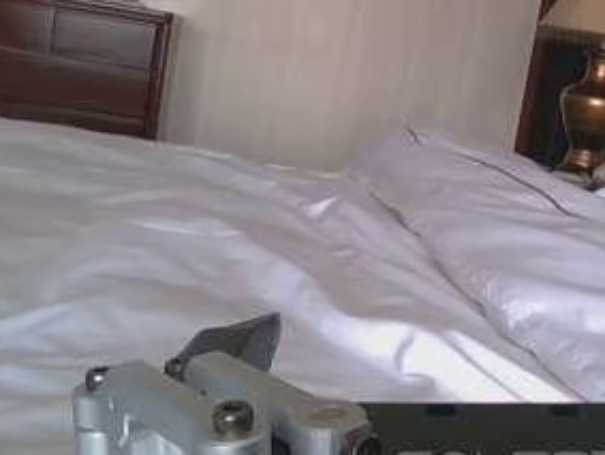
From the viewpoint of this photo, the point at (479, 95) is 3.759m away.
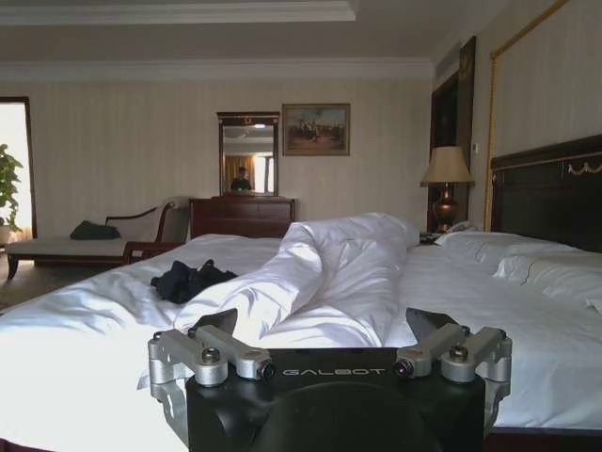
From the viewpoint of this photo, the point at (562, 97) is 2.001m away.
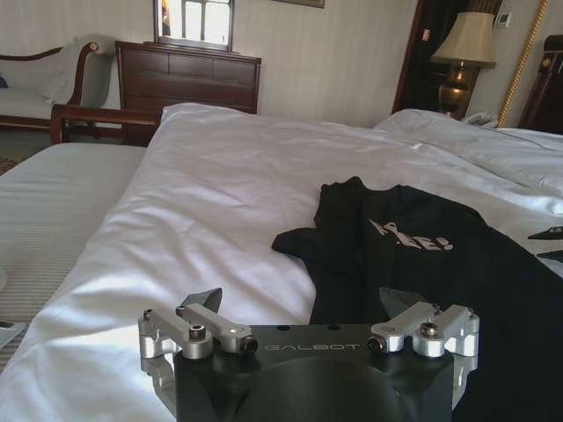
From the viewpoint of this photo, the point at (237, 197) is 0.666m away.
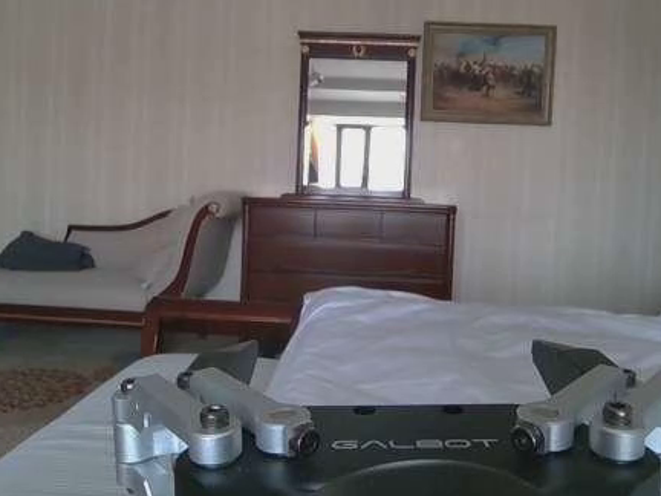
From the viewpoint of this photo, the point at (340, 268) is 3.309m away.
